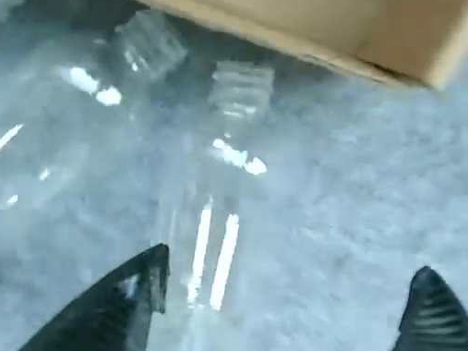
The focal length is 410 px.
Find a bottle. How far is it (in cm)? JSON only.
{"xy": [198, 348], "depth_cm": 19.2}
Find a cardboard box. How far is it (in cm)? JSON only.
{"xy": [389, 20], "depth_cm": 12.6}
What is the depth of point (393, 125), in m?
0.149
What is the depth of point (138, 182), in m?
0.160
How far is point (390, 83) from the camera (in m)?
0.106
